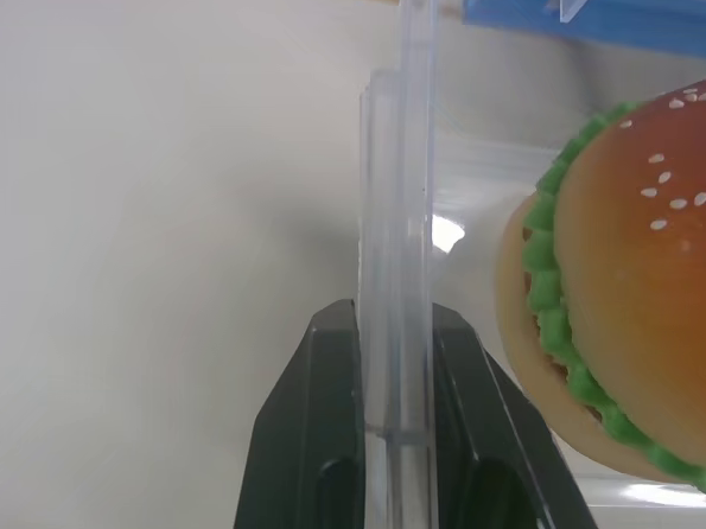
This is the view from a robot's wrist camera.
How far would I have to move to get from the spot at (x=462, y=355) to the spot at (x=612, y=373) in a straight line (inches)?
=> 1.4 inches
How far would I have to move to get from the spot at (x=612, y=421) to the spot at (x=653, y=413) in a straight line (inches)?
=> 0.5 inches
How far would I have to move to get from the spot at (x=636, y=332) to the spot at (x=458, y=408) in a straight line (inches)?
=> 1.5 inches
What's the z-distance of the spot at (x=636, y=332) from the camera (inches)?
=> 3.2 inches
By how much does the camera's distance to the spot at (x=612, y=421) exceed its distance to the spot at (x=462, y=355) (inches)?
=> 0.9 inches
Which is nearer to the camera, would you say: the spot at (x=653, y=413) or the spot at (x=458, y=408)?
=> the spot at (x=458, y=408)
